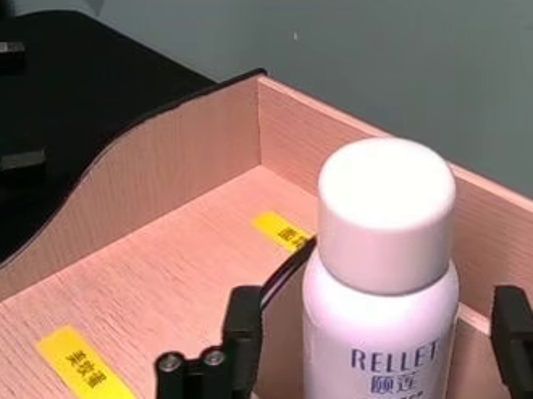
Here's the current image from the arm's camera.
Operator: I need the width of the white cap near (386, 188). Tell me briefly.
Robot: 1.3 inches
Operator: So how far away from us is the white cap near (386, 188) in this picture? Tell me briefly.
Robot: It's 6.2 inches away.
